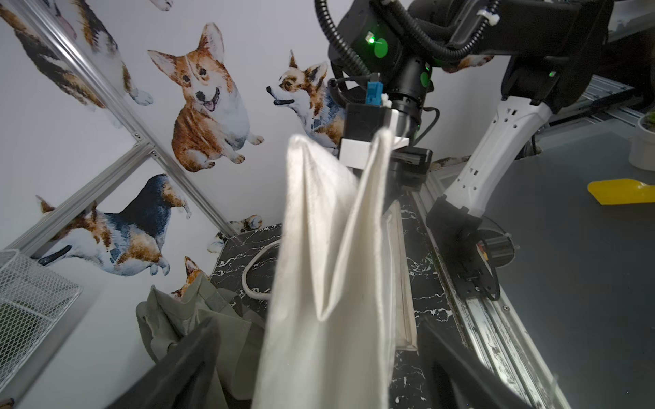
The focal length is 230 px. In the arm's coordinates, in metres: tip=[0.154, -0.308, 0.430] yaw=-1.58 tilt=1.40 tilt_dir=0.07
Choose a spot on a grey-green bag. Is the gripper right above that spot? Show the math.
Grey-green bag: pixel (169, 317)
Going straight down, the gripper lands: below the image
Gap right in the image ≈ -0.375 m
Gap up in the image ≈ 0.162 m
Image right, in the arm's axes = (cos(yaw), sin(yaw)) = (cos(-1.58), sin(-1.58)) = (-0.009, -1.000)
Image up, in the arm's axes = (-sin(yaw), cos(yaw)) = (1.000, -0.009)
Move = gap right × image right + gap up × image up = -0.375 × (-0.009, -1.000) + 0.162 × (1.000, -0.009) = (0.165, 0.374) m
Goal = tip + move = (0.154, -0.308) + (0.165, 0.374) = (0.319, 0.066) m
Distance to move = √(0.165² + 0.374²) = 0.409 m
Lined up (within 0.02 m)? 0.409 ≥ 0.02, so no
